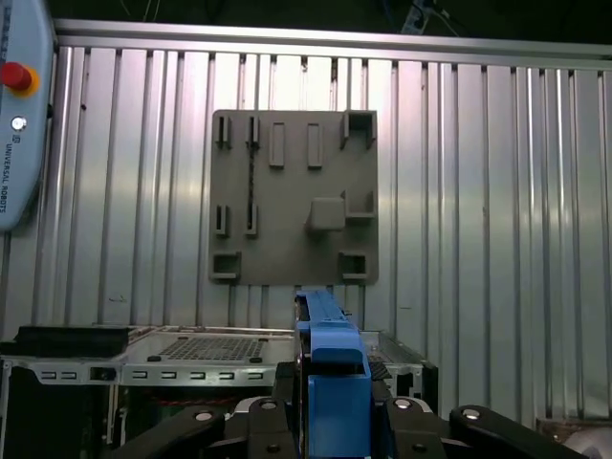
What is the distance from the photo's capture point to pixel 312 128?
0.470 meters

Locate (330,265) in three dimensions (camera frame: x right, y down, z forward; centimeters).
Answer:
(3.3, 3.9, 46.7)

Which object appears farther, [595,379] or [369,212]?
[595,379]

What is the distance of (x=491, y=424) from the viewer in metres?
0.103

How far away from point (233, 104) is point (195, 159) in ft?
0.282

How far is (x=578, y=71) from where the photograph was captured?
0.507m

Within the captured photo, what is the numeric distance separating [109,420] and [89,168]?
30.1 centimetres

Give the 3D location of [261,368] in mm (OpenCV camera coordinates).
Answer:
(-33, 104, 293)

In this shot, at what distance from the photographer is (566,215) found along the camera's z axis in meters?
0.490

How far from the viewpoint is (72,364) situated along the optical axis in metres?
0.286

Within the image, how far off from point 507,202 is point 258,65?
0.370 meters

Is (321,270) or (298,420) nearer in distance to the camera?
(298,420)

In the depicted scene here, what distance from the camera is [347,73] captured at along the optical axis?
498 millimetres

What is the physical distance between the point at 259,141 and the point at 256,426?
1.346 ft

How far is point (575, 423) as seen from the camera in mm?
460

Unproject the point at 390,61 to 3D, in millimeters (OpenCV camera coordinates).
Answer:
(115, -227, 499)

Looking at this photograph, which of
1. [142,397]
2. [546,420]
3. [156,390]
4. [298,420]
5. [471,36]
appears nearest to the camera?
[298,420]

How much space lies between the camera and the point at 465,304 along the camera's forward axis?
18.76 inches

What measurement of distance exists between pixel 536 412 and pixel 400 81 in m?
0.455

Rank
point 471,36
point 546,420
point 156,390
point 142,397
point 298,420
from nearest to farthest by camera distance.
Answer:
1. point 298,420
2. point 156,390
3. point 142,397
4. point 546,420
5. point 471,36

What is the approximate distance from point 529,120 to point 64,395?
25.30 inches

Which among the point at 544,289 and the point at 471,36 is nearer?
the point at 544,289

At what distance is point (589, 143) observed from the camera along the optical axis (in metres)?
0.499
